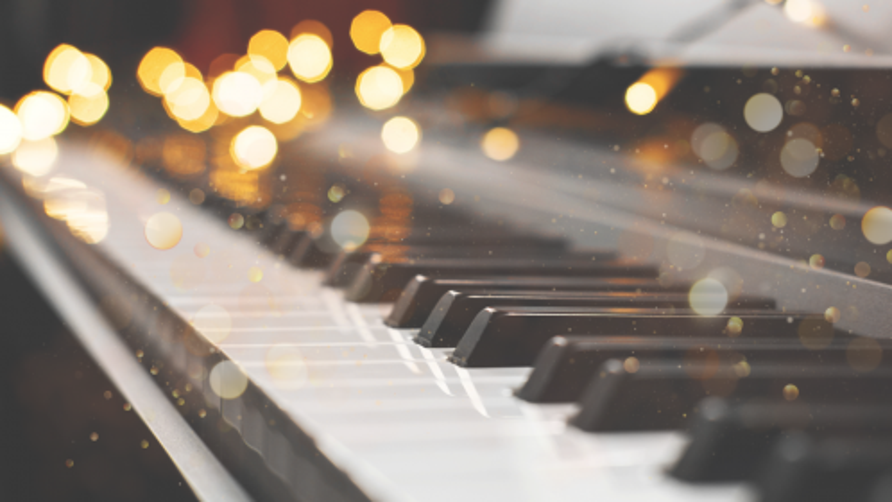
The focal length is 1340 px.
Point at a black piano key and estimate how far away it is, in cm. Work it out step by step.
Position in the image: (550, 321)
Edges: (461, 339), (826, 321)
Size in the image = √((826 - 461)² + (339 - 321)²) = 365 px
True size ≈ 7.5 cm
Depth = focal length × true size / size in the image = 1340 × 7.5 / 365 = 27.5 cm
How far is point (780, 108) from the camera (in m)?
0.30
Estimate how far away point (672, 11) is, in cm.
33.4
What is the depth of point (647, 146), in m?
0.33
